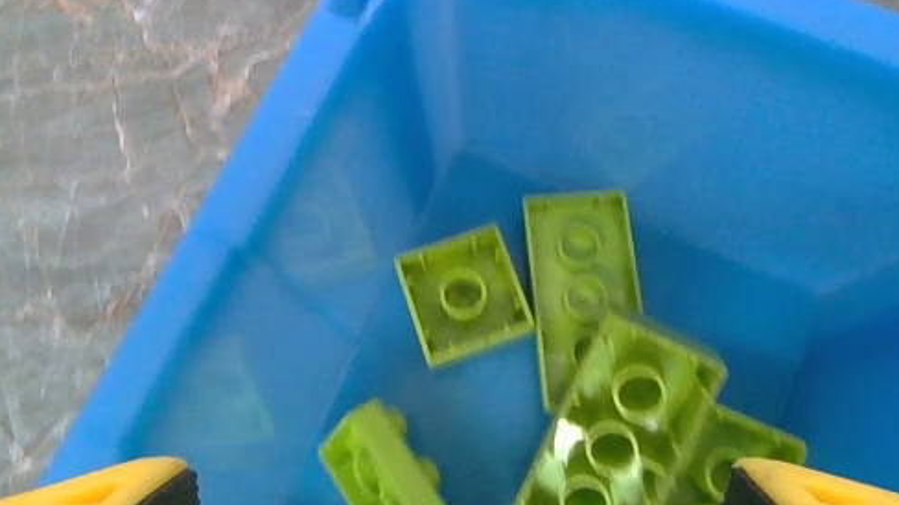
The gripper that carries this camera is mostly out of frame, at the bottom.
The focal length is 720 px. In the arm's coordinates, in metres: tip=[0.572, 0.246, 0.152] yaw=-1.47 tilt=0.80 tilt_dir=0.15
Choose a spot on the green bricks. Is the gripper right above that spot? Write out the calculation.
Green bricks: pixel (618, 430)
Where the gripper would land: (480, 483)
Error right in the image ≈ 0.037 m
Error up in the image ≈ 0.013 m
Image right, in the arm's axes = (cos(yaw), sin(yaw)) = (cos(-1.47), sin(-1.47)) = (0.101, -0.995)
Image up, in the arm's axes = (-sin(yaw), cos(yaw)) = (0.995, 0.101)
Move = error right × image right + error up × image up = 0.037 × (0.101, -0.995) + 0.013 × (0.995, 0.101) = (0.017, -0.036) m
New position = tip + move = (0.572, 0.246) + (0.017, -0.036) = (0.589, 0.210) m
Distance to move = √(0.017² + (-0.036)²) = 0.040 m
Lined up (within 0.02 m)? 0.040 ≥ 0.02, so no
